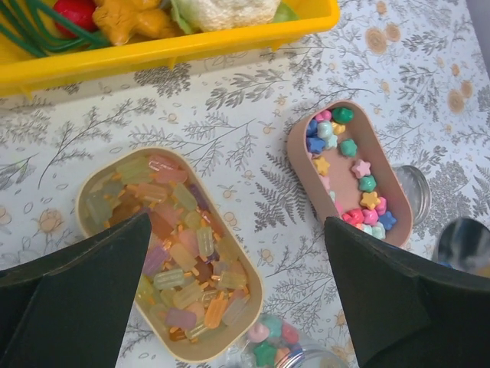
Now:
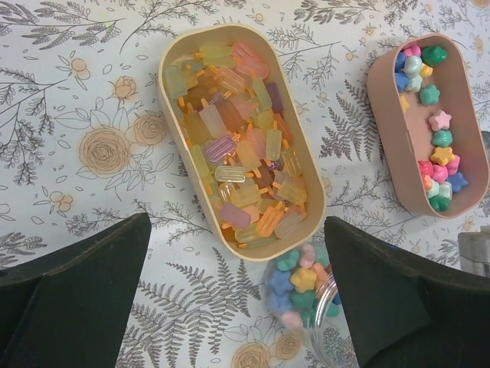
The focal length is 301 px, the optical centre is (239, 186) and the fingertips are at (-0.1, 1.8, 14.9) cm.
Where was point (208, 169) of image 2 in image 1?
[147, 280]
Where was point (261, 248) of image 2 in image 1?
[213, 339]
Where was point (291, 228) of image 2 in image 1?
[237, 312]
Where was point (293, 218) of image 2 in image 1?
[237, 303]
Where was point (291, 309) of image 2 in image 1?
out of view
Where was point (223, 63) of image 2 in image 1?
[142, 178]
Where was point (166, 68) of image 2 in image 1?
[86, 197]
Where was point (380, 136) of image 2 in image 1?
[308, 196]
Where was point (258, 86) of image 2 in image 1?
[179, 191]
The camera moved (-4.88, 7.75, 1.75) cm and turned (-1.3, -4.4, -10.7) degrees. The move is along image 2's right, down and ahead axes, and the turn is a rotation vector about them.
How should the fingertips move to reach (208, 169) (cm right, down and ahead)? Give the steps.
Match in image 1: (147, 280)
Lens distortion: small
Without the rotation = (147, 280) rotated by (1.3, 4.4, 10.7) degrees = (157, 255)
Shift in y = 255 - 169 = 86 px
Pixels from centre = 255 - 186 = 69 px
Depth = (focal length * move down - pixels from centre * move ahead) / shift = (301 * 7.75 - 69 * 1.75) / 86 = (2332.75 - 120.75) / 86 = 2212 / 86 = 25.7 cm
Right of the camera = (x - centre x) * depth / focal length = (208 - 239) * 25.7 / 301 = -2.6 cm
Down from the camera = (y - centre y) * depth / focal length = (169 - 186) * 25.7 / 301 = -1.5 cm
Offset = (right, down, depth) - fingertips = (-2.6, -1.5, 25.7) - (-0.1, 1.8, 14.9) = (-2.5, -3.3, 10.8) cm
Between the fingers? no
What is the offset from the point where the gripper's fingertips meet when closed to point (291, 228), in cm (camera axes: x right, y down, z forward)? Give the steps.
Match in image 1: (237, 312)
Lens distortion: small
Without the rotation = (237, 312) rotated by (1.3, 4.4, 10.7) degrees = (237, 304)
Shift in y = 304 - 228 = 76 px
Pixels from centre = 304 - 186 = 118 px
Depth = (focal length * move down - pixels from centre * move ahead) / shift = (301 * 7.75 - 118 * 1.75) / 76 = (2332.75 - 206.5) / 76 = 2126.25 / 76 = 28.0 cm
Right of the camera = (x - centre x) * depth / focal length = (291 - 239) * 28.0 / 301 = 4.8 cm
Down from the camera = (y - centre y) * depth / focal length = (228 - 186) * 28.0 / 301 = 3.9 cm
Offset = (right, down, depth) - fingertips = (4.8, 3.9, 28.0) - (-0.1, 1.8, 14.9) = (4.9, 2.1, 13.1) cm
Between the fingers? no
